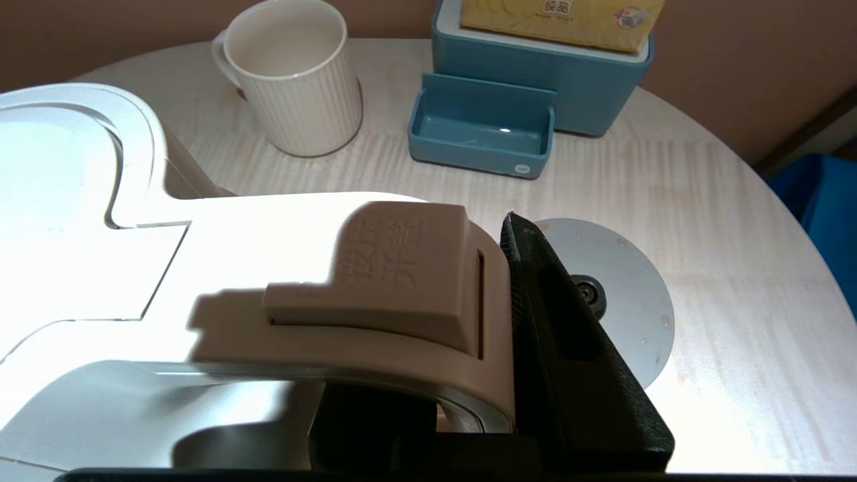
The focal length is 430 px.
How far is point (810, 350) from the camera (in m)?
0.30
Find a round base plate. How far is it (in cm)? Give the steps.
Pixel: (622, 295)
Endpoints: (576, 219), (668, 357)
Size in pixels = sqrt((668 - 576)^2 + (357 - 219)^2) = 166 px
True size ≈ 12.1 cm
Depth = focal length * true size / size in pixels = 430 * 12.1 / 166 = 31.3 cm
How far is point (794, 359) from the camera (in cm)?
30.0
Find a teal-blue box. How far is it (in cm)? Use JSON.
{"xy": [535, 81], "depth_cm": 34.8}
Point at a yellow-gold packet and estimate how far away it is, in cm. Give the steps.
Pixel: (562, 21)
Endpoints: (460, 27), (653, 27)
Size in pixels = 653 - 460 = 193 px
True size ≈ 13.6 cm
Depth = focal length * true size / size in pixels = 430 * 13.6 / 193 = 30.3 cm
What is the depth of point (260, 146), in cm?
39.4
